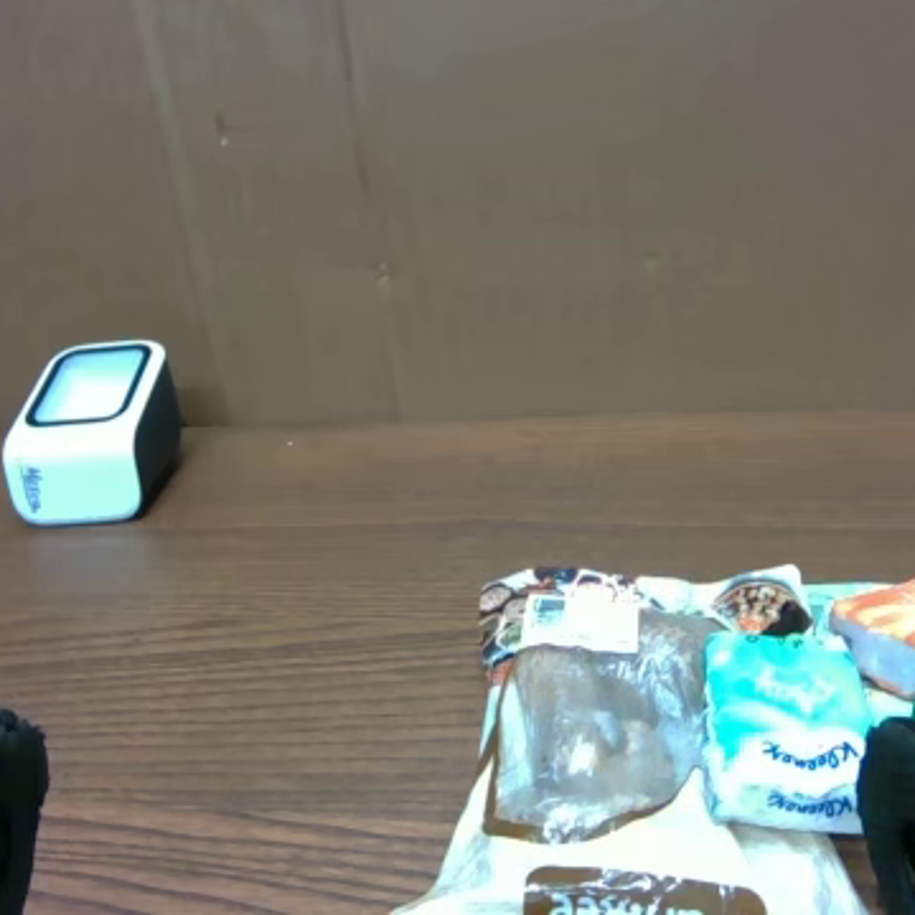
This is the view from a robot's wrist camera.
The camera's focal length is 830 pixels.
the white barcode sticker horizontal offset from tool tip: 0.051 m to the right
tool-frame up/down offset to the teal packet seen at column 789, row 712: 0.117 m down
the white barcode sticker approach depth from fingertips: 0.218 m
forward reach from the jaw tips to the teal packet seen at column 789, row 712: 0.138 m
